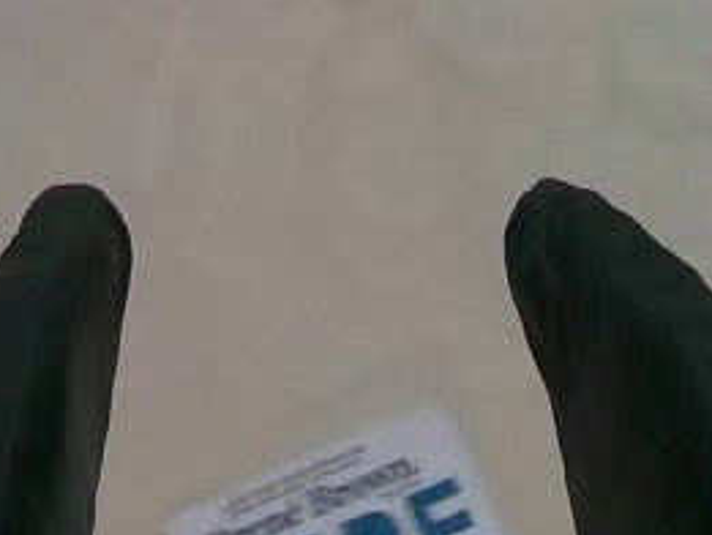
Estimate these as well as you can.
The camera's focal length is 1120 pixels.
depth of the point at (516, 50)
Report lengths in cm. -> 77.6 cm
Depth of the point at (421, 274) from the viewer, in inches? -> 25.0 in
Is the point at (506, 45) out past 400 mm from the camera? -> yes
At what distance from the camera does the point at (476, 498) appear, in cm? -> 51.0 cm
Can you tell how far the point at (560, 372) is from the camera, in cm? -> 9.8 cm
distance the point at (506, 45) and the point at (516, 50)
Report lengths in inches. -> 0.4 in
